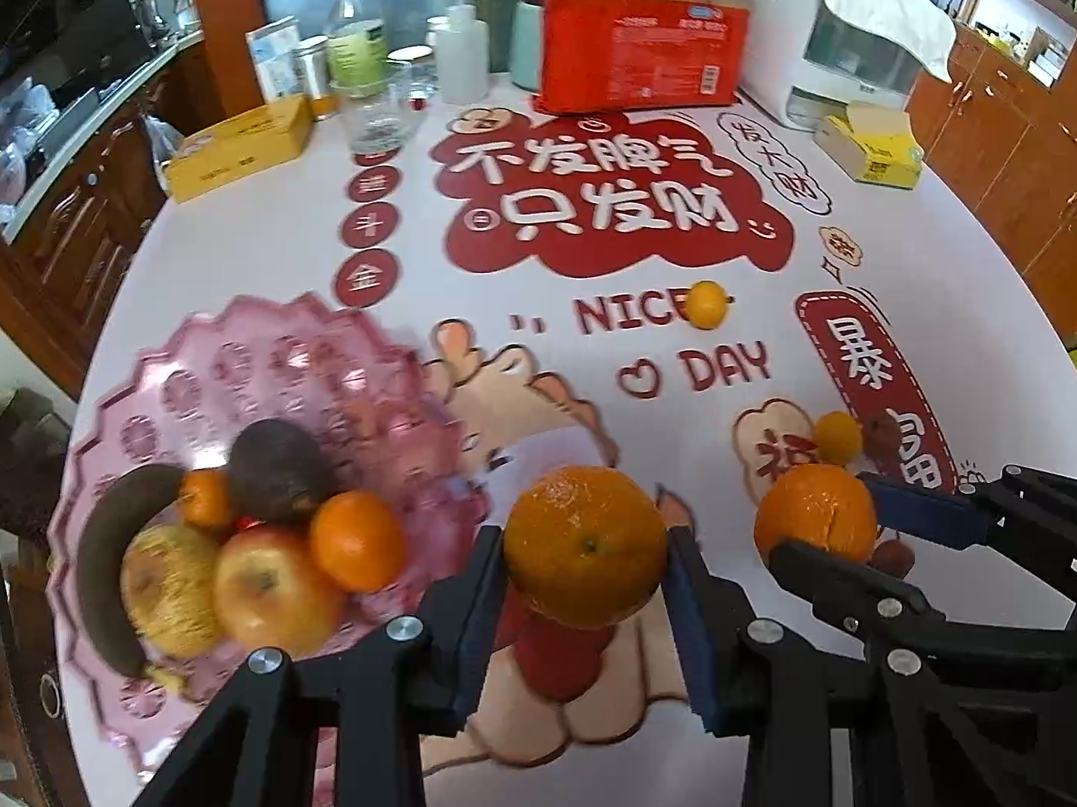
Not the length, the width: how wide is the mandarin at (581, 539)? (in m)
0.037 m.
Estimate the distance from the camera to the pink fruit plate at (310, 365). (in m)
0.238 m.
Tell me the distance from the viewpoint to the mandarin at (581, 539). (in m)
0.098 m.
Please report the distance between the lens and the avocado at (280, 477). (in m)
0.187 m.
